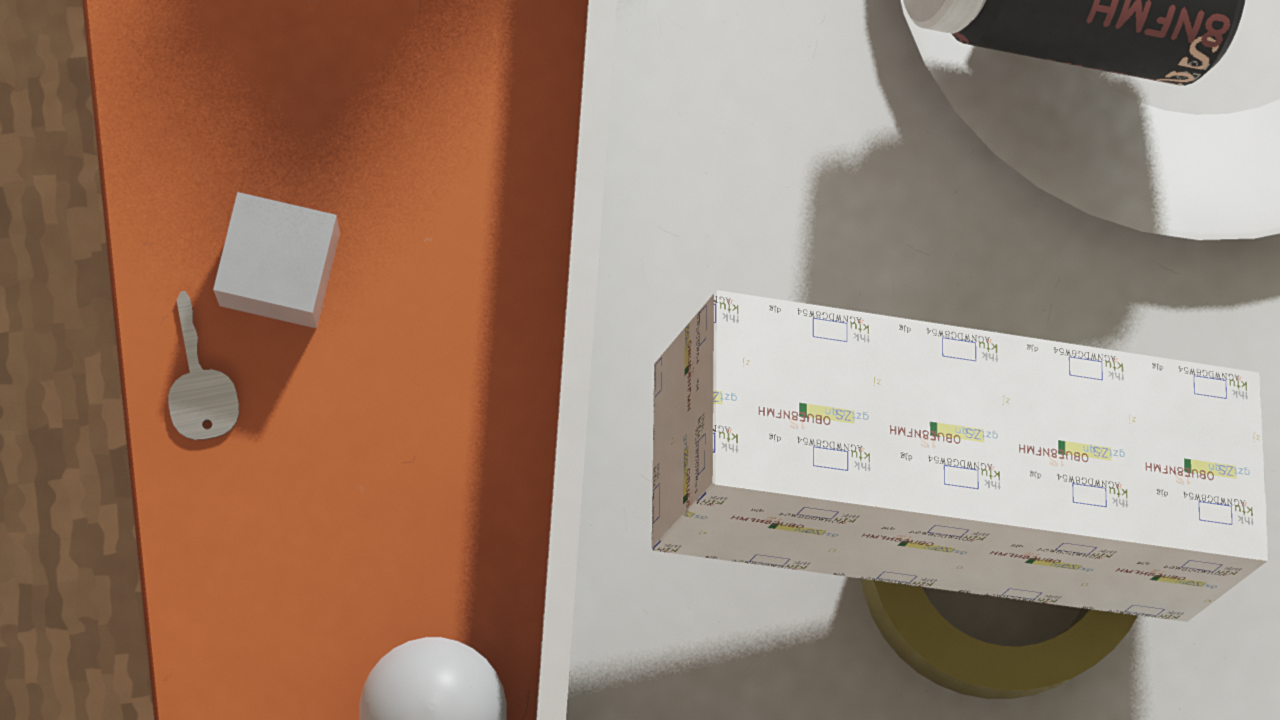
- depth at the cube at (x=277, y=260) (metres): 1.68
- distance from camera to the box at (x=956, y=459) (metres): 1.56
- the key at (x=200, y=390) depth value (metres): 1.71
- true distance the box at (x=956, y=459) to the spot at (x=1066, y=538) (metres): 0.05
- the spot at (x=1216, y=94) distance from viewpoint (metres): 1.73
